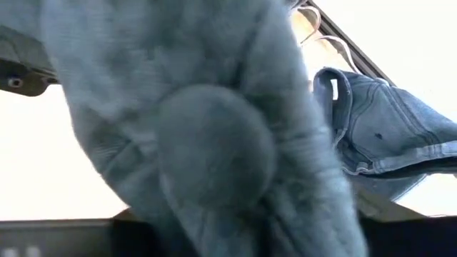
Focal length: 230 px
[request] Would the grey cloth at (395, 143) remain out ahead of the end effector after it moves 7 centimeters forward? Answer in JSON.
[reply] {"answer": true}
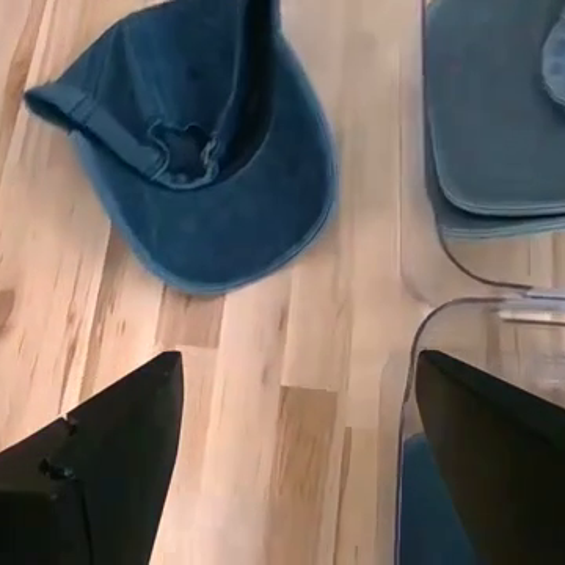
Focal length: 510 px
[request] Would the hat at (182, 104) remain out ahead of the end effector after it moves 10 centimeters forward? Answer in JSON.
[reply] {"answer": true}
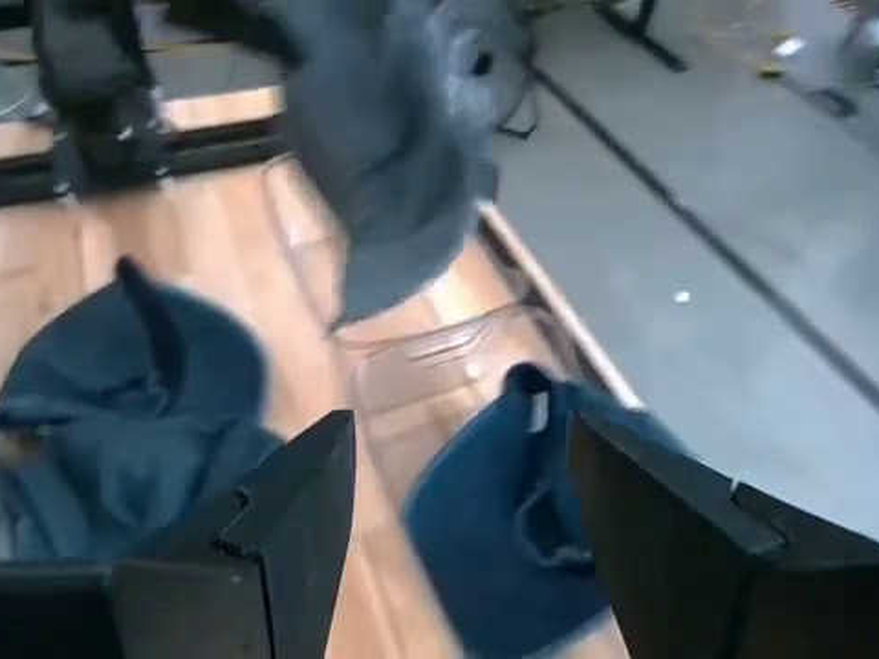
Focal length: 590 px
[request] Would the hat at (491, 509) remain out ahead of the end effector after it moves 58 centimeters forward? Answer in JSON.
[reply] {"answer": false}
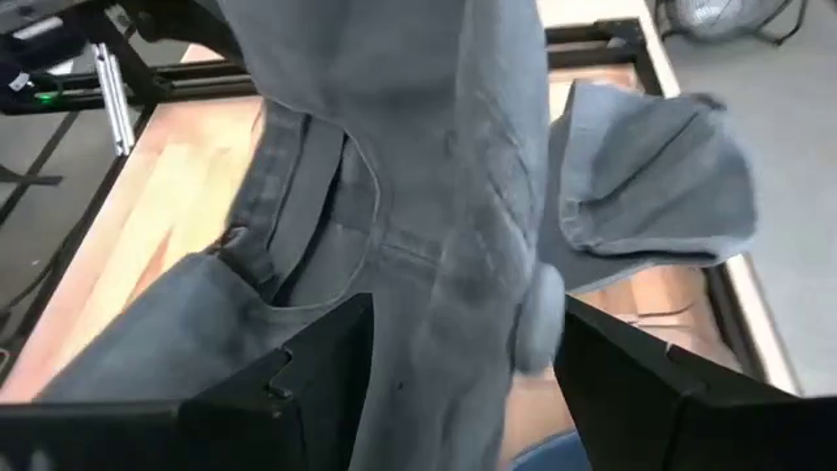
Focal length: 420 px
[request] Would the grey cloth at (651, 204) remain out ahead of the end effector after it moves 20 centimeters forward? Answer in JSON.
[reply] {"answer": true}
